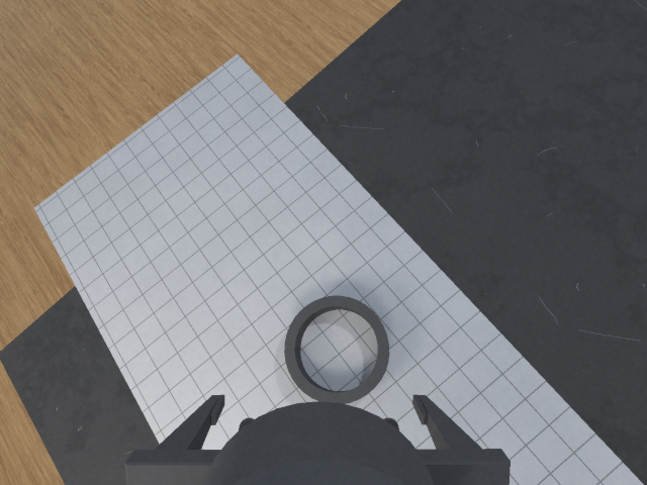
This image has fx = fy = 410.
| alignment offset from the gripper's centerline to the point at (596, 270) (centimeters) | 25.5 right / 0.8 up |
| the roll of tape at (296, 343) lateral position vs fingertips (centimeters) | 2.1 left |
| forward gripper travel left to the point at (596, 270) (centimeters) | 22.4 |
| the point at (604, 454) vertical offset from gripper line, tool frame (centimeters) | 13.4 down |
| the point at (604, 454) offset left or right of the jaws (centimeters) | 23.2 right |
| the point at (30, 385) horizontal offset from tool tip (centimeters) | 30.8 left |
| approach-axis distance from the gripper tips to the roll of tape (centimeters) | 22.6 |
